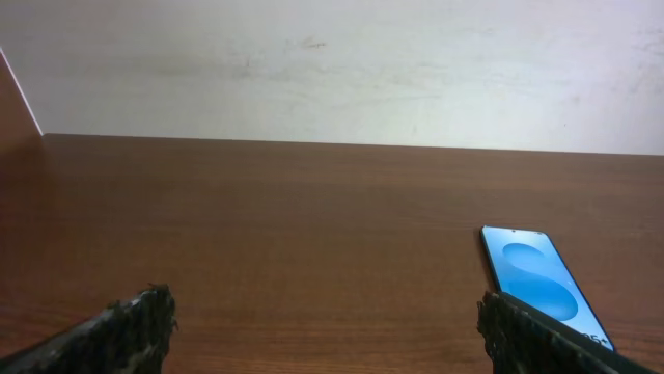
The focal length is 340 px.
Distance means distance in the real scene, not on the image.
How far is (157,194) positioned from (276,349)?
30.1 centimetres

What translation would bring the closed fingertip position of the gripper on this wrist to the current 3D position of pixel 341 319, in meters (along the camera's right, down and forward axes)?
(0.009, 0.081, 0.199)

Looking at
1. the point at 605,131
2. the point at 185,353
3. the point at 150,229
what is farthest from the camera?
the point at 605,131

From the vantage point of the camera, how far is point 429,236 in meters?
0.398

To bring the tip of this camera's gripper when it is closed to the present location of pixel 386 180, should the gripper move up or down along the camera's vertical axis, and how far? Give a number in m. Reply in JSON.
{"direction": "up", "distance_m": 0.045}

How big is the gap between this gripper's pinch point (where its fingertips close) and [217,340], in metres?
0.220

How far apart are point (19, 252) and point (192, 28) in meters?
0.384

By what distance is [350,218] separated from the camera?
425 millimetres

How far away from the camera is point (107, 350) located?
7.0 centimetres

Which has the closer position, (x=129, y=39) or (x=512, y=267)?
(x=512, y=267)

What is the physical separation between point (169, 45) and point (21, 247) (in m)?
0.357

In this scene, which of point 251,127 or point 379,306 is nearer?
point 379,306

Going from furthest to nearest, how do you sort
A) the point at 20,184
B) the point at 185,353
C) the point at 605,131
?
1. the point at 605,131
2. the point at 20,184
3. the point at 185,353

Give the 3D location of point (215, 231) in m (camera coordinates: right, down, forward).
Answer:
(-0.138, 0.051, 0.395)

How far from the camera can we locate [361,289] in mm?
325

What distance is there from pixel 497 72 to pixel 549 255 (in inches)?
12.94

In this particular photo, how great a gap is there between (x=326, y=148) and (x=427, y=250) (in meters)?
0.297

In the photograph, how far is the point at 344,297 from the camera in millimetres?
315

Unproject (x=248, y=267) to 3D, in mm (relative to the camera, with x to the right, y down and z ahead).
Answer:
(-86, 82, 346)

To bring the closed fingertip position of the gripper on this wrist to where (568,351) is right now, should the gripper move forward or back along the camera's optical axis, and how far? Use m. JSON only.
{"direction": "back", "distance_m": 0.031}

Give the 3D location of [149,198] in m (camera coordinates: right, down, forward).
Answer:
(-0.246, 0.015, 0.451)

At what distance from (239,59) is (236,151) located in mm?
152

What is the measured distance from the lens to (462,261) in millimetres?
361

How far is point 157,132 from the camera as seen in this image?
0.623 metres

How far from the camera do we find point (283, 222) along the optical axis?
41.3 cm

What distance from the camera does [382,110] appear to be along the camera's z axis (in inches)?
23.31

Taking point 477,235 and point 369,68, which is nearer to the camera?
point 477,235
